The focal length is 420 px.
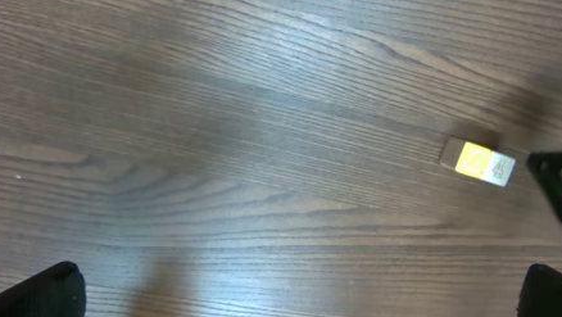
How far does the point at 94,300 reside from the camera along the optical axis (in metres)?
0.40

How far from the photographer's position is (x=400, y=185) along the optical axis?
1.368 ft

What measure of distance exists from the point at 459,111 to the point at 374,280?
0.639ft

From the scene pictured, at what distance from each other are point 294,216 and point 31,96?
25.1 cm

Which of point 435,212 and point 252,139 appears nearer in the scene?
point 252,139

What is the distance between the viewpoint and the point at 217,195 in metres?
0.39

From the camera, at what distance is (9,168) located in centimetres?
35.8

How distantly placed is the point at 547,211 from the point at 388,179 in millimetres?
196

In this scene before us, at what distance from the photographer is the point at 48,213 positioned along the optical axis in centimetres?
37.2

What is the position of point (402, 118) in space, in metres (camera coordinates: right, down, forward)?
(0.118, -0.039, 0.401)

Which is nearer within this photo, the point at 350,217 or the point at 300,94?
the point at 300,94

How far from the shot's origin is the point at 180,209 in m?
0.39

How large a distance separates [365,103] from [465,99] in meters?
0.10

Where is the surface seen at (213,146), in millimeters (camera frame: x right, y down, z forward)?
(-60, -11, 379)

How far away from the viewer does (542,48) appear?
0.41m

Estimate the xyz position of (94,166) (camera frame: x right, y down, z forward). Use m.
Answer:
(-0.162, 0.006, 0.368)

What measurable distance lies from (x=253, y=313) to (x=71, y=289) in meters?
0.36

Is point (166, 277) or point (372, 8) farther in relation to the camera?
point (166, 277)

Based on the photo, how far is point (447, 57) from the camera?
0.39 m

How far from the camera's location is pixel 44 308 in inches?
3.26

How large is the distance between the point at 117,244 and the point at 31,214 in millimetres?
76
